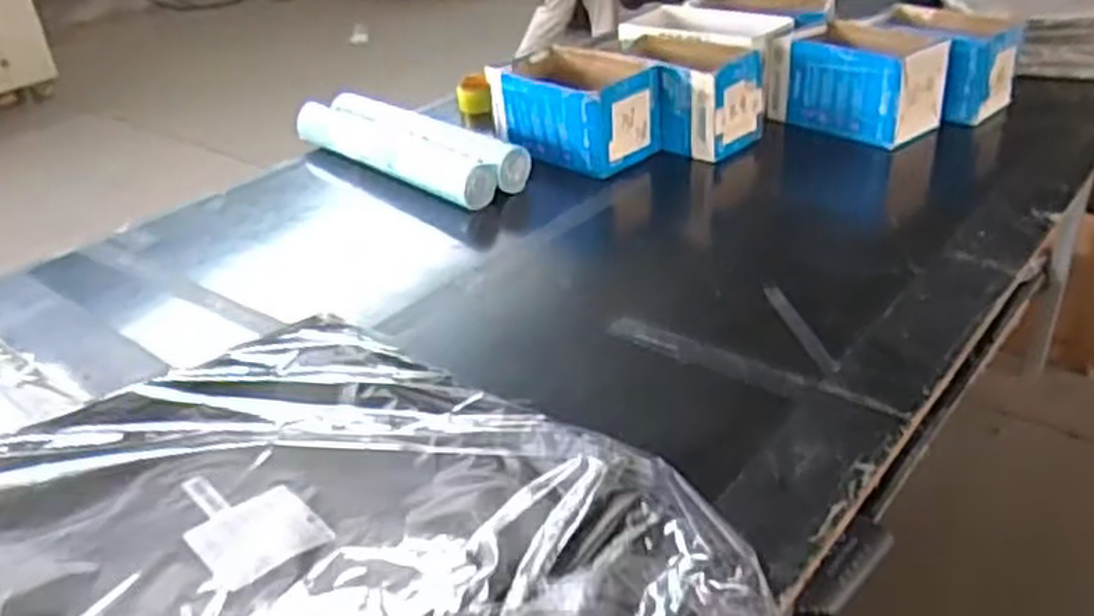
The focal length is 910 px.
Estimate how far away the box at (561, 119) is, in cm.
169.3
